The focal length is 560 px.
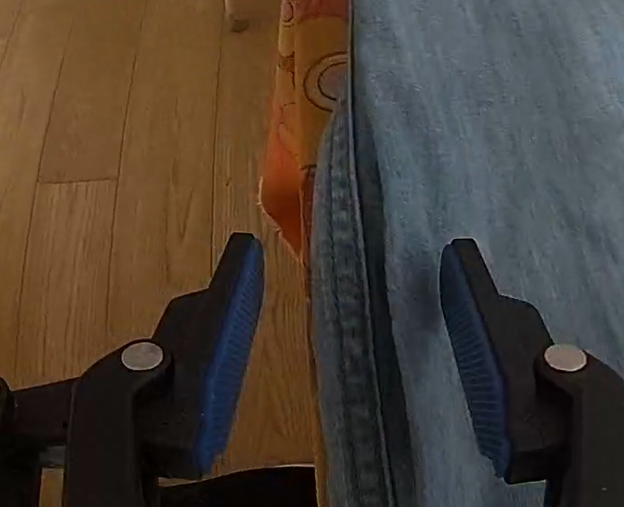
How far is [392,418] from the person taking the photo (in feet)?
0.41

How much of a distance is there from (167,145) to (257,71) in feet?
0.44

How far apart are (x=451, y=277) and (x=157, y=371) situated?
0.06 m

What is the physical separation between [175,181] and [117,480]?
1.774 ft

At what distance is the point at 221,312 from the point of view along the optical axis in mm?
96

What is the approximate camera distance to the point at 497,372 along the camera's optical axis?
0.269 feet

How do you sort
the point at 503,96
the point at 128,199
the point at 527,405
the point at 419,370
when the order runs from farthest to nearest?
the point at 128,199, the point at 503,96, the point at 419,370, the point at 527,405

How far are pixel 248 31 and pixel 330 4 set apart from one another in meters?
0.48

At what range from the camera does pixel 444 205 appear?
0.13 meters

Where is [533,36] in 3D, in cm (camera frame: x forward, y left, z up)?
(14.9, -6.8, 6.4)

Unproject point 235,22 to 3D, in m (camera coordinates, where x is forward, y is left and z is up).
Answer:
(0.619, 0.096, 0.273)

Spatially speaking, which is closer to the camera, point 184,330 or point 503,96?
point 184,330

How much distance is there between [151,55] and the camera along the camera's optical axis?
2.077 ft

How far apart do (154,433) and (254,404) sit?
470 millimetres

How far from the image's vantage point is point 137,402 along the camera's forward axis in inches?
3.00

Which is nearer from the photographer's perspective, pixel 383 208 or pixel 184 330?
pixel 184 330

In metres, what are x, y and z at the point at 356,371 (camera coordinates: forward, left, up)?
(0.130, -0.010, -0.029)

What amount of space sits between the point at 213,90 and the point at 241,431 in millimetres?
373

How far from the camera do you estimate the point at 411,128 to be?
136 millimetres

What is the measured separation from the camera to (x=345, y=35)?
0.18 m

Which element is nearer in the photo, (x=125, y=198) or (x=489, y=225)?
(x=489, y=225)

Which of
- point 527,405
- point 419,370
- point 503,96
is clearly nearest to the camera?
point 527,405

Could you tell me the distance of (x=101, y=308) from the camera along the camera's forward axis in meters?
0.55
